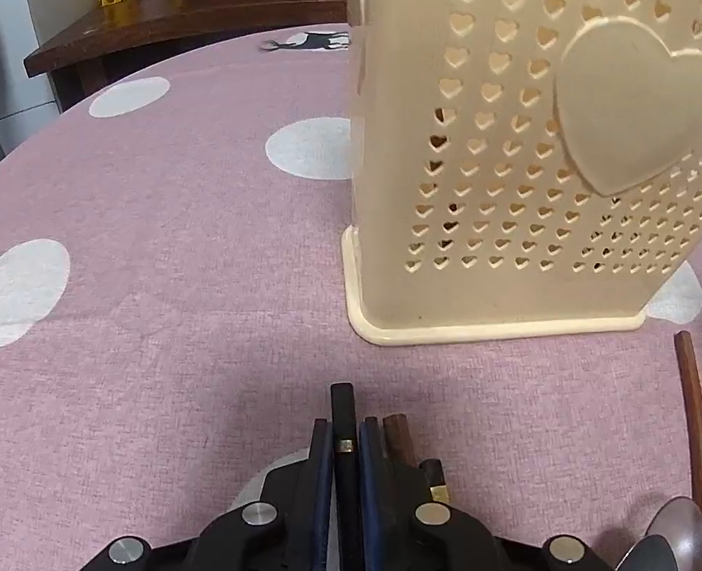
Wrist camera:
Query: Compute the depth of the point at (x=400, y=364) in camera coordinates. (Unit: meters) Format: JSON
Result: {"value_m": 0.146}
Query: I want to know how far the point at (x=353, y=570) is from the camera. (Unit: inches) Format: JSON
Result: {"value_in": 3.8}
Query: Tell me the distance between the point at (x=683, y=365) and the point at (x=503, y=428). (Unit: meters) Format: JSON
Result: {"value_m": 0.096}
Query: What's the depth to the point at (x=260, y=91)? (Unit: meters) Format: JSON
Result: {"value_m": 0.285}
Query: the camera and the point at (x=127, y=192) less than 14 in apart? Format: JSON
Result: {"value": true}
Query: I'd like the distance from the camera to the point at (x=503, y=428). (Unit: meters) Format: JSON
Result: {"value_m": 0.131}
